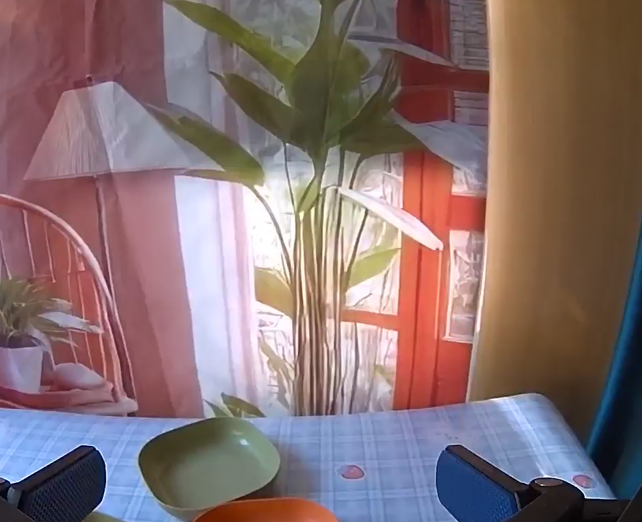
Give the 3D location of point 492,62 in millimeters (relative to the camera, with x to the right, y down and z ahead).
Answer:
(210, -244, 566)

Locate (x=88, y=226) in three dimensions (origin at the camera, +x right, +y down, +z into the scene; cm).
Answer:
(-31.7, -5.4, 65.2)

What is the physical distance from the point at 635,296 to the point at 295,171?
0.504 meters

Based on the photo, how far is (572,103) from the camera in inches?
24.43

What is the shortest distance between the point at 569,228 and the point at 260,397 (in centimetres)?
51.8

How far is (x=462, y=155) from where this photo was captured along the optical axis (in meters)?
0.602

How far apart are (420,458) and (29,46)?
2.396 ft

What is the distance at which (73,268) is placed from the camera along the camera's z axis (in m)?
0.673

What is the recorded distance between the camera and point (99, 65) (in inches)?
22.89

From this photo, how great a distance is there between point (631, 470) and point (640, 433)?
0.052 metres

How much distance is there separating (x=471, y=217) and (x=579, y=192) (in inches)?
7.52

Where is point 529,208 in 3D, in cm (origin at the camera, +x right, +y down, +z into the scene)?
(29.4, -8.0, 68.0)

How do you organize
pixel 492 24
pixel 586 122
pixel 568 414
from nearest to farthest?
pixel 492 24
pixel 586 122
pixel 568 414

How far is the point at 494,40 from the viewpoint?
1.867ft

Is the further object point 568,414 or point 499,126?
point 568,414

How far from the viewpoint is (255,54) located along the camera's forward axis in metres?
0.578

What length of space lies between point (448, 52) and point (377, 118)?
0.395 ft

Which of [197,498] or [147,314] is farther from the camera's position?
[147,314]

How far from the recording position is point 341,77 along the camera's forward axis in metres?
0.583

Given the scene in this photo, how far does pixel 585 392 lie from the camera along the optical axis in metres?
0.753

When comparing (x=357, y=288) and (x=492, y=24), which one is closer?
(x=492, y=24)

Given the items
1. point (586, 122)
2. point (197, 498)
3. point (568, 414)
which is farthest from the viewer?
point (568, 414)

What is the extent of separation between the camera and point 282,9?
56.0cm
